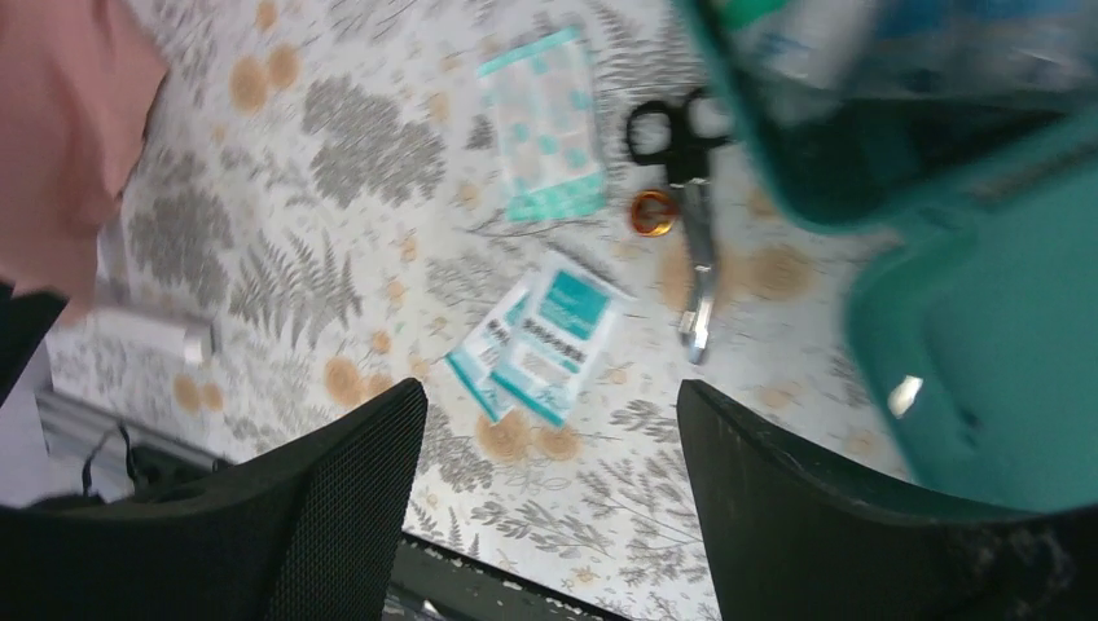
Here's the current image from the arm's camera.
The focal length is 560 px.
The white pouch at (574, 309) — how wide is it in reality in centimeters?
about 5.4 centimetres
Now find how far the white pouch at (574, 309) is from the cloth at (82, 61). Answer in centimeters.
about 48.9 centimetres
Which of these is closer to the viewer: the cloth at (82, 61) or the white pouch at (574, 309)?
the white pouch
